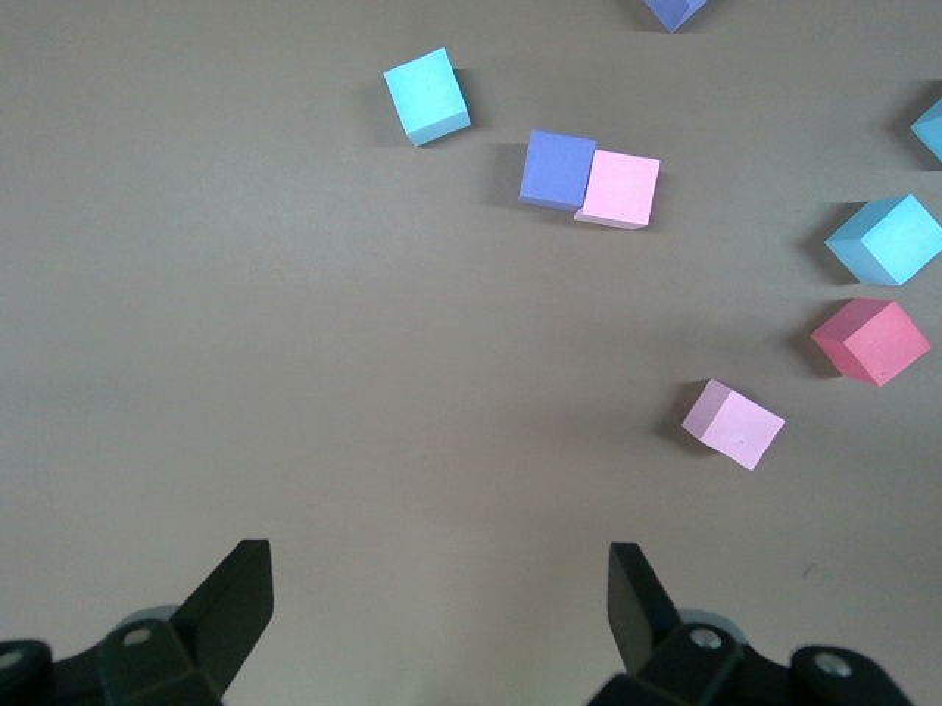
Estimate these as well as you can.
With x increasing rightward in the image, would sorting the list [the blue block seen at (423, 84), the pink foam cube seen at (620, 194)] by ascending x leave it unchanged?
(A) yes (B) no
A
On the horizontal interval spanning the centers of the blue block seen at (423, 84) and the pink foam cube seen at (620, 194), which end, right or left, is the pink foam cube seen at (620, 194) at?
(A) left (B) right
B
